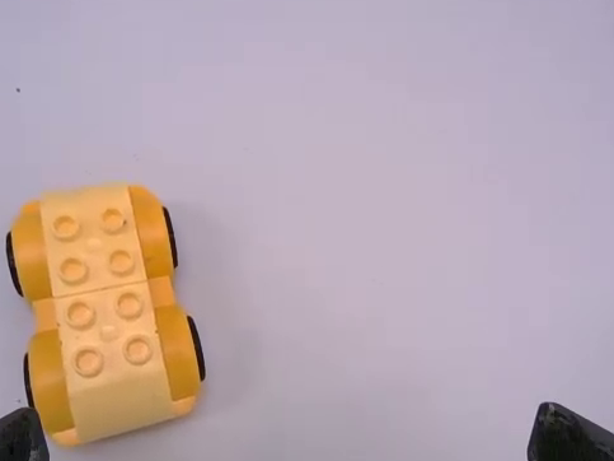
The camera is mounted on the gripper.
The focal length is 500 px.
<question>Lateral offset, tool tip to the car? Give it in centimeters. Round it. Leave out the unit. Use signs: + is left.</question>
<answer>+6</answer>
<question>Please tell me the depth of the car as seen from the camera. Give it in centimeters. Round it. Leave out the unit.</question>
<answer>17</answer>
